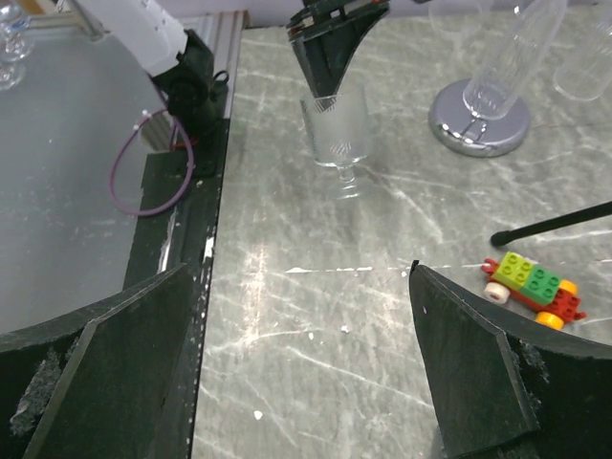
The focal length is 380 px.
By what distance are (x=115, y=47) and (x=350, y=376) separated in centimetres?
74.2

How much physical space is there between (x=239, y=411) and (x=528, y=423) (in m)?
0.420

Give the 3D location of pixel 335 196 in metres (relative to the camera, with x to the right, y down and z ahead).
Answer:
(0.032, -0.045, 0.548)

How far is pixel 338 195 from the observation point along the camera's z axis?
1.795 feet

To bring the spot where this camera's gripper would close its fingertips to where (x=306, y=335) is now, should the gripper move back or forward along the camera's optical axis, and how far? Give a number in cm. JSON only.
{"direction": "forward", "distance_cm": 31.2}

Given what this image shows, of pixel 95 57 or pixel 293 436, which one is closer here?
pixel 293 436

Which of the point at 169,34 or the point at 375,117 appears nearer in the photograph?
the point at 169,34

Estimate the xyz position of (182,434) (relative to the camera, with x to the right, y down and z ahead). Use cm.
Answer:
(-14.8, 23.4, 42.1)

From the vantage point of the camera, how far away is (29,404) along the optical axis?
66mm

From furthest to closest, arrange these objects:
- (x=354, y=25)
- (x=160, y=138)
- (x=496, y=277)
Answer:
(x=160, y=138), (x=496, y=277), (x=354, y=25)

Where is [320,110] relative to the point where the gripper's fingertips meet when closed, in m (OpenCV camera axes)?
(0.014, -0.143, 0.250)

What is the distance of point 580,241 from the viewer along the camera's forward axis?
0.490m

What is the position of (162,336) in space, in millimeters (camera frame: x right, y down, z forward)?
(-49, 35, 121)

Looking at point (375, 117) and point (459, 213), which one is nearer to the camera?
point (459, 213)

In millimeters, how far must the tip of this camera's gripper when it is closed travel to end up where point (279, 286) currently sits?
350

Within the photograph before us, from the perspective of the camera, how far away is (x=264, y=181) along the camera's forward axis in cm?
56.8

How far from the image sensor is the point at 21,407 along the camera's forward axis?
0.210ft

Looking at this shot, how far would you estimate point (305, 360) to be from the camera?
17.66 inches

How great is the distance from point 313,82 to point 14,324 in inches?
19.43

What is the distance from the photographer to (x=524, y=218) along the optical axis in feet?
1.674

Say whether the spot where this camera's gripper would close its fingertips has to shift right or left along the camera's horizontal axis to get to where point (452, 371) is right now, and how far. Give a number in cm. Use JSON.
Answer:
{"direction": "right", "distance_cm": 4.4}

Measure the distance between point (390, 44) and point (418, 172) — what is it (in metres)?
0.284

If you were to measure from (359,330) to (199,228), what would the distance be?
10.39 inches

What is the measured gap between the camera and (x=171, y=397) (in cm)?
43.9

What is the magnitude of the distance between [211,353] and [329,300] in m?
0.159

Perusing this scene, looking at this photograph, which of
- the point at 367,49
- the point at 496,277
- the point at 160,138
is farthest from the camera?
the point at 367,49

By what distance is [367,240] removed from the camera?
513 mm
